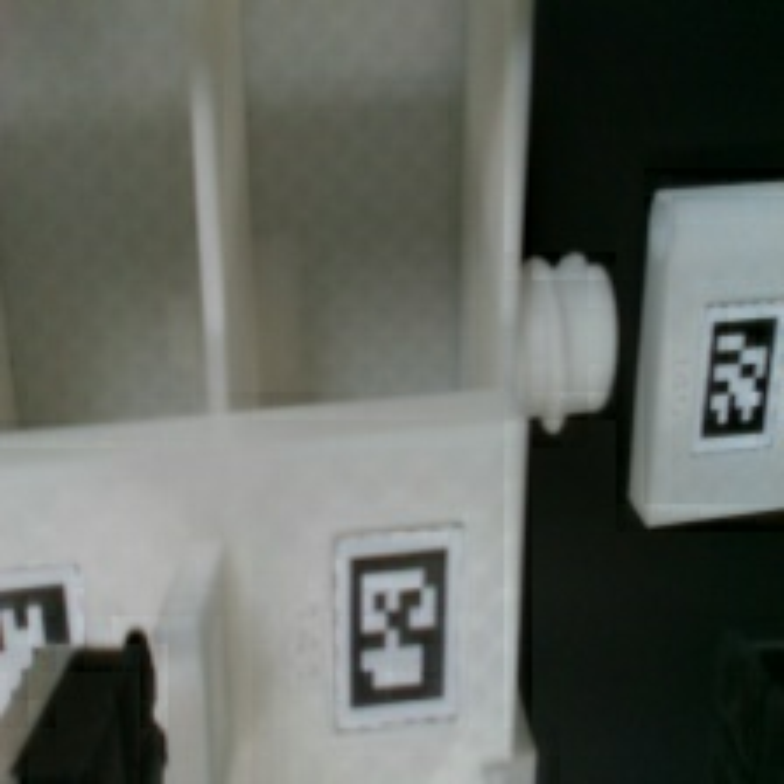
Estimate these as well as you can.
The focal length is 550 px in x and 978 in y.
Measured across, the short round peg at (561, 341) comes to 0.023 metres.
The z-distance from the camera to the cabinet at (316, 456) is 0.119 metres.
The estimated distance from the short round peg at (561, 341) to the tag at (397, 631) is 0.054 metres.
